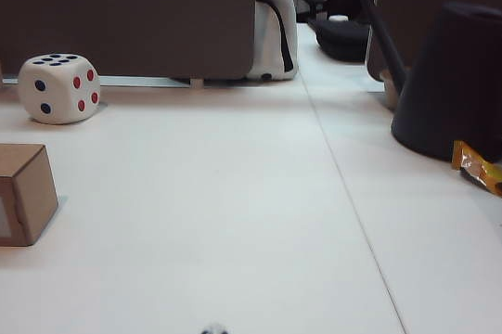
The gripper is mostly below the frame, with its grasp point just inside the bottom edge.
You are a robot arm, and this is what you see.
Relative to the gripper, the box at (4, 197) is on the left.
The box at (4, 197) lies ahead of the gripper tips, along the gripper axis, by 8.3 in.
